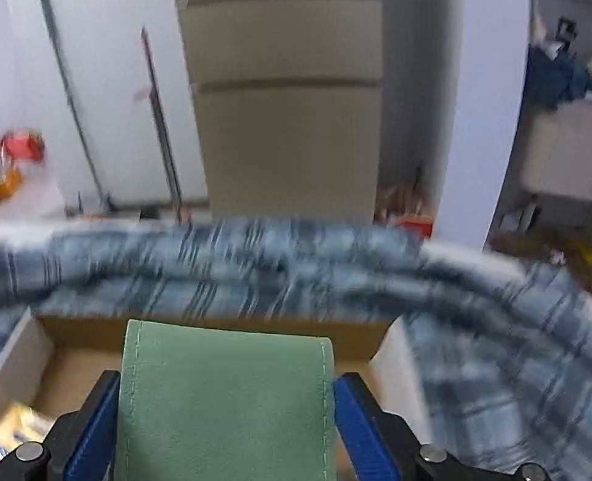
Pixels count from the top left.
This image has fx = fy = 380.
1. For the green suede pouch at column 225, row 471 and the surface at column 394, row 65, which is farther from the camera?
That's the surface at column 394, row 65.
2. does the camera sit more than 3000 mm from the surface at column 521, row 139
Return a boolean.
false
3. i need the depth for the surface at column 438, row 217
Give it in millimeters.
Close to 1275 mm.
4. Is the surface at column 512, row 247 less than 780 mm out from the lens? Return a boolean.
false
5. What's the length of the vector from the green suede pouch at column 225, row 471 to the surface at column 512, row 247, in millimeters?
They're about 1825 mm apart.
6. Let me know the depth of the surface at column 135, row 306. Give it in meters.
Close to 0.278 m.
